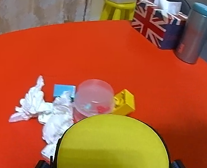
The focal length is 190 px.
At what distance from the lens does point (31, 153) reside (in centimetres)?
22.5

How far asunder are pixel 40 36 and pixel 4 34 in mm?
112

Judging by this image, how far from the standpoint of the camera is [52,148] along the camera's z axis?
0.743 feet

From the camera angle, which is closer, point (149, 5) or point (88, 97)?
point (88, 97)

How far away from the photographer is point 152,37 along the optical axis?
0.523 meters

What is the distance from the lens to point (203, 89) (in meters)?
0.393

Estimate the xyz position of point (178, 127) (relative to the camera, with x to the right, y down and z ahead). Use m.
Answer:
(0.124, 0.069, 0.294)

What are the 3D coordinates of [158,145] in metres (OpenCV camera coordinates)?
(0.034, 0.038, 0.111)

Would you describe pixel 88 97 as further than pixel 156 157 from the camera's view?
Yes

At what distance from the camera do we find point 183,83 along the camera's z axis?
0.396 m

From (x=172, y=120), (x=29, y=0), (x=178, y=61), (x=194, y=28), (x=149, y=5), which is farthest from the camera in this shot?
(x=29, y=0)

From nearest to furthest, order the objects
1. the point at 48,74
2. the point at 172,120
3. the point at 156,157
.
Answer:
the point at 156,157 → the point at 172,120 → the point at 48,74

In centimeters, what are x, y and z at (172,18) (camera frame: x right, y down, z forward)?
(17.1, -17.2, 45.1)

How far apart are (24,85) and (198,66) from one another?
427mm

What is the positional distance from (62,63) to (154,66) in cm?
20.5

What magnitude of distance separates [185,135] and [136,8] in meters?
0.427

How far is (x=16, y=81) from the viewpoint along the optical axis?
333 mm

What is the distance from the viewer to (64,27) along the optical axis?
54.0 centimetres

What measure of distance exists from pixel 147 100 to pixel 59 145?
0.249 m

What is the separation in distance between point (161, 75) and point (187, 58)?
0.119 m

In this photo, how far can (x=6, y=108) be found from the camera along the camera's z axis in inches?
11.00

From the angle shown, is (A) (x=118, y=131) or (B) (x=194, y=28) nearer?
(A) (x=118, y=131)

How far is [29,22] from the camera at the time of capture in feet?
3.878
